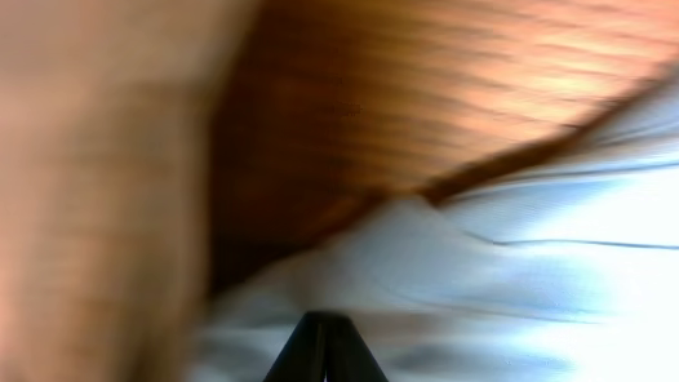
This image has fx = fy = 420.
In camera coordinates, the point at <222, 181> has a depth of 4 in.
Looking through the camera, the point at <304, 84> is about 4 in away.
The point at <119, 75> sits 4 in from the camera.
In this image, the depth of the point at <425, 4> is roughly 3 in.
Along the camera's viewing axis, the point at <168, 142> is 4 in out.
